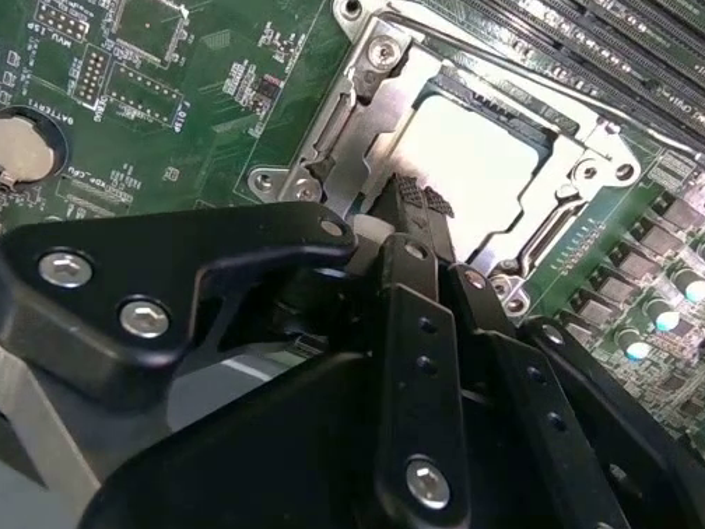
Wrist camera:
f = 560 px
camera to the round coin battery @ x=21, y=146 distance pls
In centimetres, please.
About 15.8 centimetres

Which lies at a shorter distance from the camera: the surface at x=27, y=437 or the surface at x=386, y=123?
The surface at x=27, y=437

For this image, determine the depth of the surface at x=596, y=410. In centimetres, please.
About 10.1 centimetres

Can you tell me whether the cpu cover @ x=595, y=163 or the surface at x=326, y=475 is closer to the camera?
The surface at x=326, y=475

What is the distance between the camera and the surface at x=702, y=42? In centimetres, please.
About 14.3 centimetres

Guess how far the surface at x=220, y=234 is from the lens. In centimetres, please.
About 9.2 centimetres

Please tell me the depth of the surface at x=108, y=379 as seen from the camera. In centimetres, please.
About 6.7 centimetres

